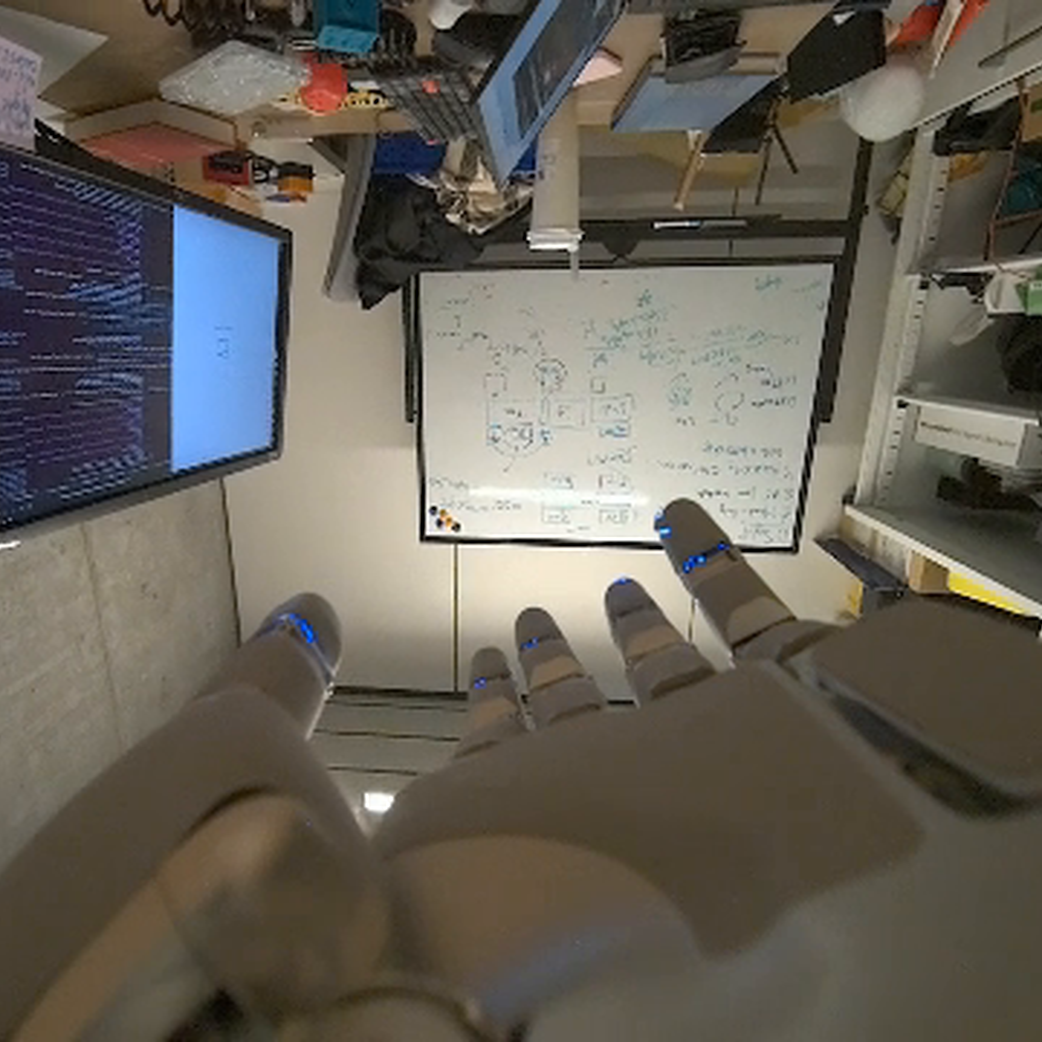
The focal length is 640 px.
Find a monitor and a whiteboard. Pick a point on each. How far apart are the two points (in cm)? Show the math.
Monitor: pixel (114, 279), depth: about 76.2 cm
Whiteboard: pixel (620, 377), depth: about 190.8 cm
Gap across the image: about 91.8 cm
Depth gap = 190.8 - 76.2 = 114.6 cm
Straight-line distance = sqrt(gap across the image^2 + depth gap^2) = sqrt(91.8^2 + 114.6^2) = 146.8 cm
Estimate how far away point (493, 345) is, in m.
1.927
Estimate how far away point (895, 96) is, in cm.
126.8
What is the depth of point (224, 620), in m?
2.528
